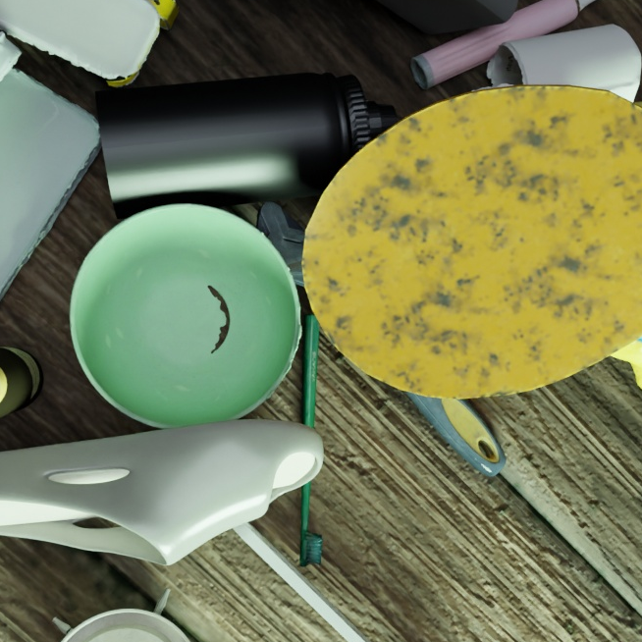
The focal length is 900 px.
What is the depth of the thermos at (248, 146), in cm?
63.4
